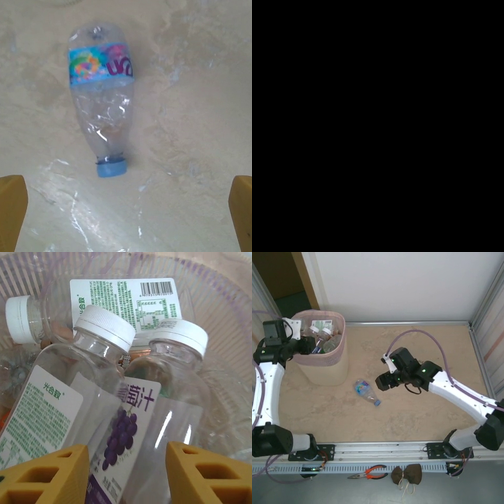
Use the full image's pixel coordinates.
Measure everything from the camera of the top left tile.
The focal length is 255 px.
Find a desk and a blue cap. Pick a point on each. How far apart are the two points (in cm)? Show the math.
Desk: at (244, 72), depth ≈ 28.3 cm
Blue cap: at (111, 168), depth ≈ 25.8 cm
Offset across the image ≈ 17.8 cm
Depth offset = 28.3 - 25.8 = 2.5 cm
Straight-line distance = √(offset across the image² + depth offset²) = √(17.8² + 2.5²) = 18.0 cm
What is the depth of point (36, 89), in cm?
32.9
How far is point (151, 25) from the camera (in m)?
0.32
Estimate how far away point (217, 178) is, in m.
0.27
